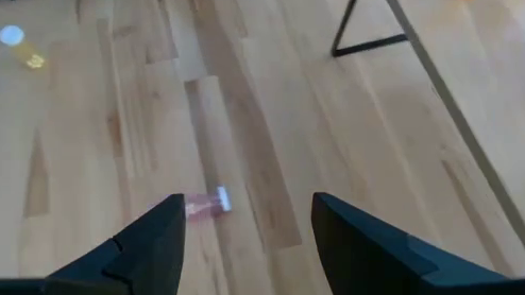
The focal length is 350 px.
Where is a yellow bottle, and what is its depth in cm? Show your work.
Pixel: (13, 37)
Opposite edges: (4, 28), (41, 67)
Size in pixels = √((41 − 4)² + (67 − 28)²) = 54 px
True size ≈ 6.5 cm
Depth = focal length × true size ÷ size in pixels = 350 × 6.5 ÷ 54 = 42.1 cm
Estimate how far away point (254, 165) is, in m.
0.401
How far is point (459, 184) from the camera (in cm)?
37.9
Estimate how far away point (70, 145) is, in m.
0.422
